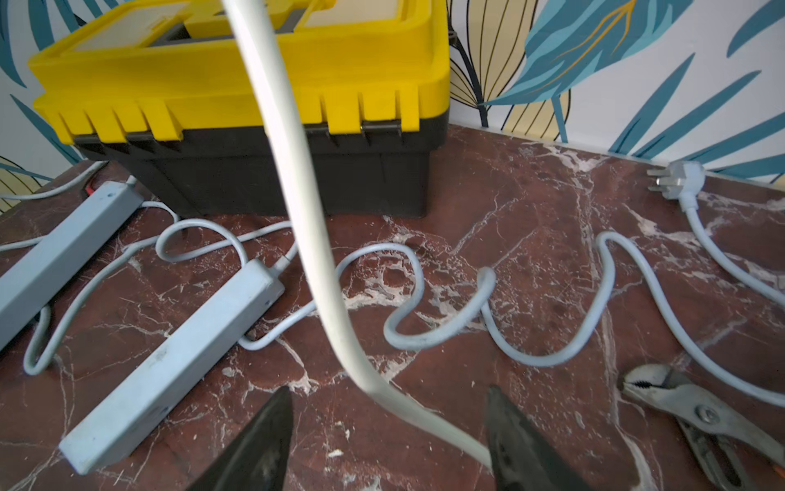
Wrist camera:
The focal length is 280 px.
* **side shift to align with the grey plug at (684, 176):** 30 centimeters to the right.
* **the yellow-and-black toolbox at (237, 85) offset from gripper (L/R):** 11 centimeters to the left.
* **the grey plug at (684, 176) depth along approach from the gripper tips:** 21 centimeters.
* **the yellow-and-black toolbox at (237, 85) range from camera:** 21 centimeters.
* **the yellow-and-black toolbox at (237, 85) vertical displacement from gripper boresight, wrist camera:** 9 centimeters up.
